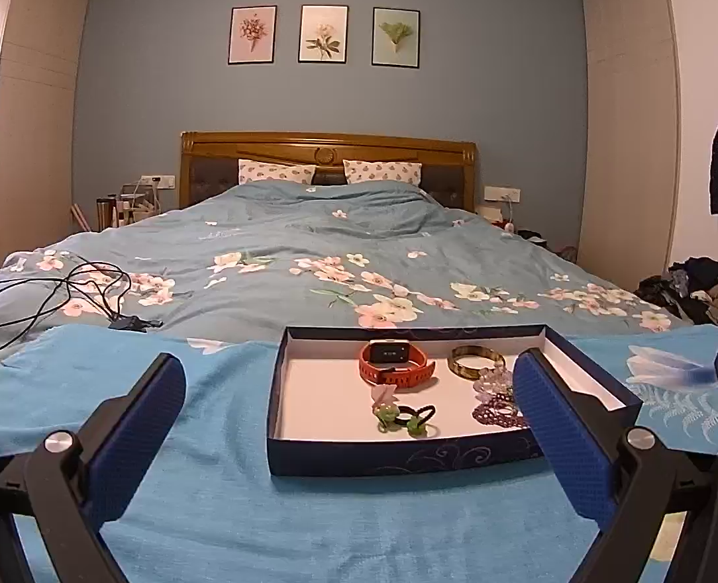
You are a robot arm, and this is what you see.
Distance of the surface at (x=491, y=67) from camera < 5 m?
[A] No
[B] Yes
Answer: B
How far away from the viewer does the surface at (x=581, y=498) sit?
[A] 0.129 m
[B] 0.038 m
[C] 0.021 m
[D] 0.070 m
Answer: D
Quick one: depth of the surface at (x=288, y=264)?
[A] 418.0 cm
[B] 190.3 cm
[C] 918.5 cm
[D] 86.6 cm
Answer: D
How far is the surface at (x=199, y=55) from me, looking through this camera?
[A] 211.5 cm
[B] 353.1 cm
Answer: A
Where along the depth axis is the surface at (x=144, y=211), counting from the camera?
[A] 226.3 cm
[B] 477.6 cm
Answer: A
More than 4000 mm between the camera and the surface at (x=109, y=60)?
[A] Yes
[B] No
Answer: B
